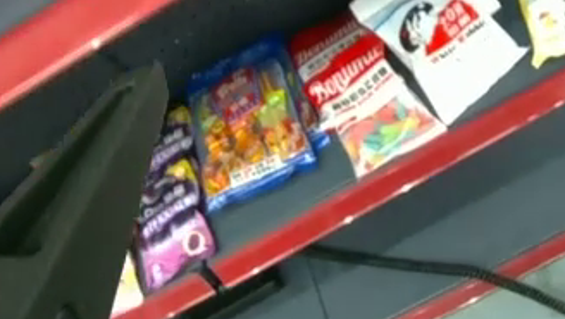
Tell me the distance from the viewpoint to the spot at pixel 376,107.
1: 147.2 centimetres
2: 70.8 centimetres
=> 2
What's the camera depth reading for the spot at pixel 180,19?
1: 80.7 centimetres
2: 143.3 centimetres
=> 1
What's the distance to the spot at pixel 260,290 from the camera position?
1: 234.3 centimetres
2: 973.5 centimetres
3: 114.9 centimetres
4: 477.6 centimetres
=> 3
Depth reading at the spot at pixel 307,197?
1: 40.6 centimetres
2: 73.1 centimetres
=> 2
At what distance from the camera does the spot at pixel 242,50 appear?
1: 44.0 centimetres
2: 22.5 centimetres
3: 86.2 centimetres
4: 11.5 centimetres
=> 3
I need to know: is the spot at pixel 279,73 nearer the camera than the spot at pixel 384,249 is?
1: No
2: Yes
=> 2
